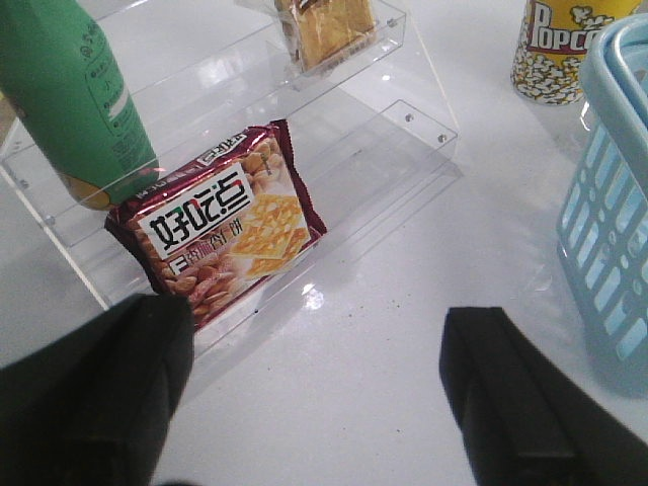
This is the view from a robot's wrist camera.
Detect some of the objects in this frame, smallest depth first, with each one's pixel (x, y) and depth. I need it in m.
green cylindrical can: [60, 73], 0.273 m
blue plastic basket: [602, 224], 0.349 m
brown snack package: [239, 215], 0.366 m
brown snack package: [315, 31], 0.406 m
yellow popcorn can: [556, 35], 0.491 m

